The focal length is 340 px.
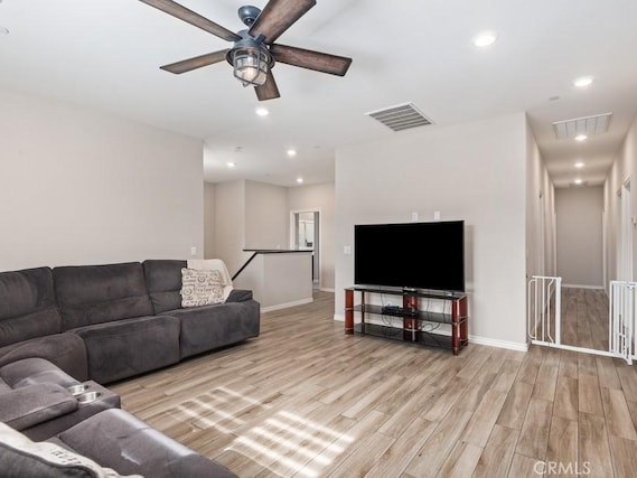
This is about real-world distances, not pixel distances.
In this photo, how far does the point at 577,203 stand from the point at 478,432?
9.36 m

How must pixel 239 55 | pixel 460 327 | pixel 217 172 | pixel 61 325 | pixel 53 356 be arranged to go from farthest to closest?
pixel 217 172 > pixel 460 327 > pixel 61 325 > pixel 53 356 > pixel 239 55

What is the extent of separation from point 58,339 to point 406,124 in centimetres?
421

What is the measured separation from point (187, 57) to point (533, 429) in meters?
3.80

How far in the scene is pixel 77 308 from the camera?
3325 millimetres

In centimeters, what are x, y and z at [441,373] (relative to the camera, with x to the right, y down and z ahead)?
(118, 129, 326)

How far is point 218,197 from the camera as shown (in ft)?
28.6

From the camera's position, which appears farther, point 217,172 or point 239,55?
point 217,172

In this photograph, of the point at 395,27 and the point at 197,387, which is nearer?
the point at 395,27

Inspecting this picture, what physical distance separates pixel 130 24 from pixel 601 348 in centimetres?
553

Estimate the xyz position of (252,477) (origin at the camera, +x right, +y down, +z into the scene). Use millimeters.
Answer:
(-350, 1268, 1829)

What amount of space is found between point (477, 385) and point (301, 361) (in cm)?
170

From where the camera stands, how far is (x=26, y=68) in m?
3.05

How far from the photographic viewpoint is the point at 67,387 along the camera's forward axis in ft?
6.27

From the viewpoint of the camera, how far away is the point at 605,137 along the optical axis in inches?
188

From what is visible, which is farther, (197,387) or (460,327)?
(460,327)

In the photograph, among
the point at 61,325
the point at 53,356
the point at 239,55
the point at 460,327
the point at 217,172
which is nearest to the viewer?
the point at 239,55

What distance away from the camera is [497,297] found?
4052mm

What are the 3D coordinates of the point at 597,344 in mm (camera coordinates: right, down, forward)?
(3361, 1267, 4053)

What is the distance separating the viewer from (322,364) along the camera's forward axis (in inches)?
139

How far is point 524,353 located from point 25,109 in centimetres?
588

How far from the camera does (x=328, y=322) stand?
5.29 m

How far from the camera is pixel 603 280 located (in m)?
8.19
